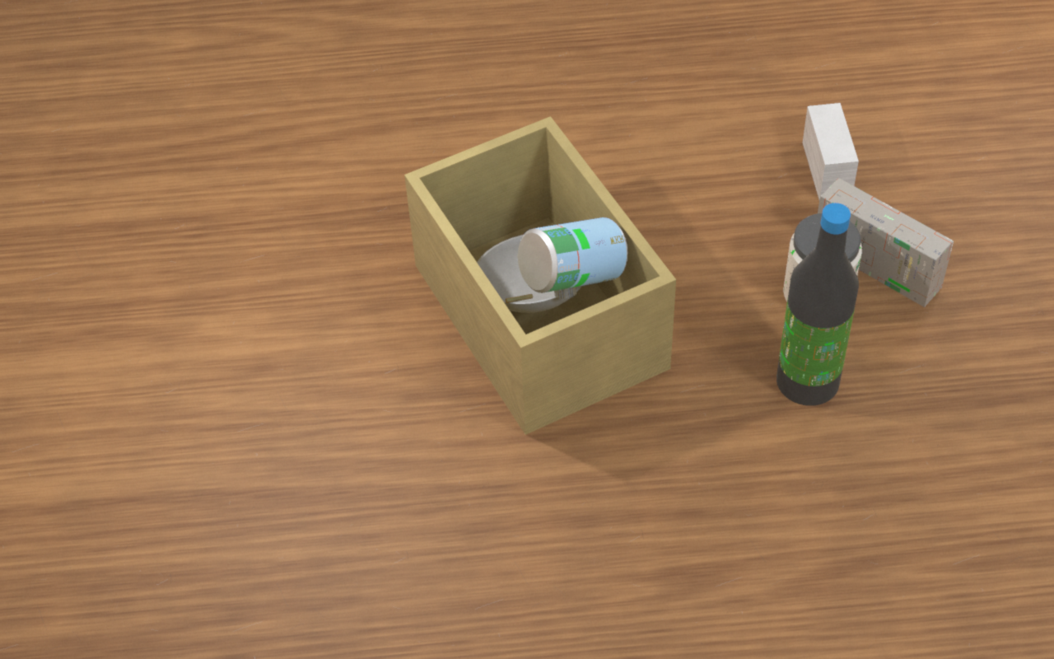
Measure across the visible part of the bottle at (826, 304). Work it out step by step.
Physical size: about 7.5 cm
Opposite edges: (787, 299), (854, 309)
Apparent size = sqrt((854 - 787)^2 + (309 - 299)^2) = 68 px
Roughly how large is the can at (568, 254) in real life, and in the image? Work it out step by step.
Physical size: about 12.6 cm
Opposite edges: (519, 264), (626, 244)
Apparent size = sqrt((626 - 519)^2 + (264 - 244)^2) = 109 px
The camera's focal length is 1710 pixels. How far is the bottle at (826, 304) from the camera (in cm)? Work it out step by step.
Depth = focal length * physical size / apparent size = 1710 * 7.5 / 68 = 188.6 cm
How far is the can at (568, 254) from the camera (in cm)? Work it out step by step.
Depth = focal length * physical size / apparent size = 1710 * 12.6 / 109 = 197.7 cm
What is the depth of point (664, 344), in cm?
203.1
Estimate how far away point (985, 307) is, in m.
2.12
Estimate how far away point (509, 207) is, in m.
2.18
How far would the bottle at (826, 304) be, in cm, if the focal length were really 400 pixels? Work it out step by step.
Depth = focal length * physical size / apparent size = 400 * 7.5 / 68 = 44.1 cm
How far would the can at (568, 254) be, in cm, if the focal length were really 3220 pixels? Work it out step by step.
Depth = focal length * physical size / apparent size = 3220 * 12.6 / 109 = 372.2 cm
